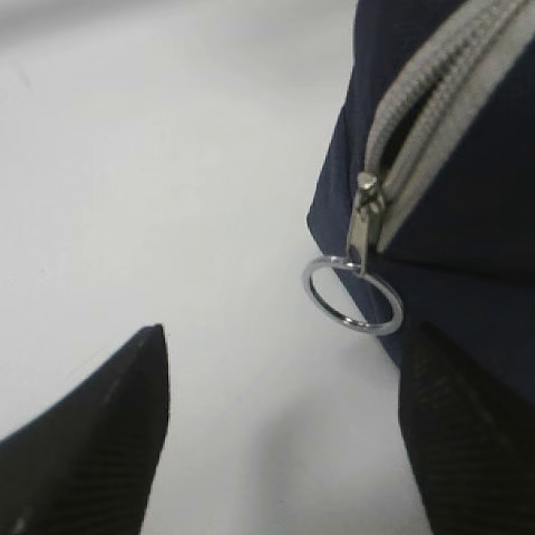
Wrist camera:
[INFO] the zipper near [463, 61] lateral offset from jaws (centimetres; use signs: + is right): 3
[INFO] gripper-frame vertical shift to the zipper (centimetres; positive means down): -6
